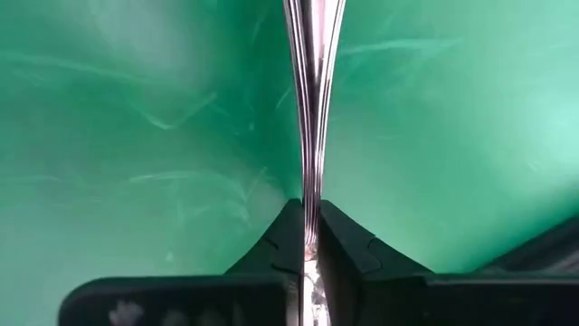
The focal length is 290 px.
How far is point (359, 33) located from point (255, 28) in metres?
0.04

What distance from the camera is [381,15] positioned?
0.10 meters

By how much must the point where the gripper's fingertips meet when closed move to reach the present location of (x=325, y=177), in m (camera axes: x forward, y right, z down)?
(0.015, 0.005, -0.013)

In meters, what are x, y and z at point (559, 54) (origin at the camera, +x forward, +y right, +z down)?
(0.123, 0.115, -0.046)

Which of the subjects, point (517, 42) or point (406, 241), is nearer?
point (517, 42)

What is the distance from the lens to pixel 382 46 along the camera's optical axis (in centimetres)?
10.2

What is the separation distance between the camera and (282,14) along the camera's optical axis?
0.286ft

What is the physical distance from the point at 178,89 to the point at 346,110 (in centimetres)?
6.0

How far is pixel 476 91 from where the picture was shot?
123 mm

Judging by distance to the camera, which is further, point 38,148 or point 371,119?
point 371,119

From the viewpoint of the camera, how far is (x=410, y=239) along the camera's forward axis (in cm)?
16.2

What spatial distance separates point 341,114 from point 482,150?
0.269 ft

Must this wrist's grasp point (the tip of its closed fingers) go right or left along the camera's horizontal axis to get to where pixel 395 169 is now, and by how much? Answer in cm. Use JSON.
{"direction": "right", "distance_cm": 3.9}

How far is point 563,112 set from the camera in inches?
5.58

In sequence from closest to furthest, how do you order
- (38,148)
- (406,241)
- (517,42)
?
1. (38,148)
2. (517,42)
3. (406,241)

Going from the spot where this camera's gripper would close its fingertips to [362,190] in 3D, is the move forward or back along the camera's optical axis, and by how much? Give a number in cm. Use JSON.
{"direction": "forward", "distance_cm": 2.6}

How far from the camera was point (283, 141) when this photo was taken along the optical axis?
110mm

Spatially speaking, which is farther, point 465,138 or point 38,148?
point 465,138

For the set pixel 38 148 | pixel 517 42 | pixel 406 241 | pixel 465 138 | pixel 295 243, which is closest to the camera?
pixel 295 243

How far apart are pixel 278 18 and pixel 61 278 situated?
132 mm

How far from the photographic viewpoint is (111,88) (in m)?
0.09

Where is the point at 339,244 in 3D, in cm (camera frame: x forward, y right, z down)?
(7.4, 1.3, 2.1)

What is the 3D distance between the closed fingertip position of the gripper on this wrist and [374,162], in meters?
0.04

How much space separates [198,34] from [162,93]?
2.1 centimetres

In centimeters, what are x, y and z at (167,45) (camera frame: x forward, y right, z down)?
(8.6, -3.5, -3.4)

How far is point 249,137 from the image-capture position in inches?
4.16

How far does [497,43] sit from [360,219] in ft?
0.30
